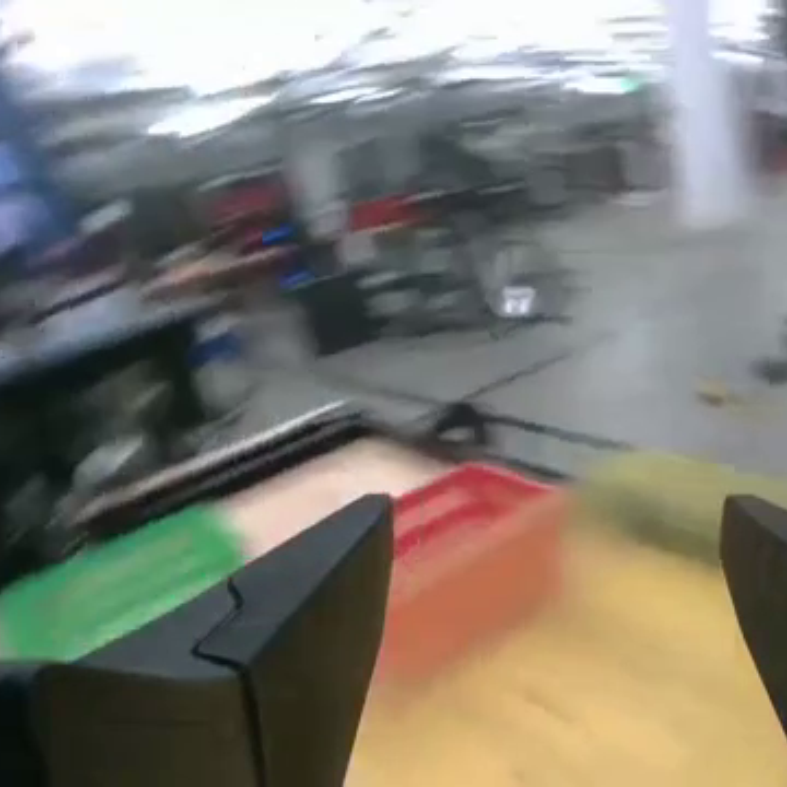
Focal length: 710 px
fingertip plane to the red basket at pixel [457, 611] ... 23.1 cm
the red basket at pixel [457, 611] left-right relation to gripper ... Left
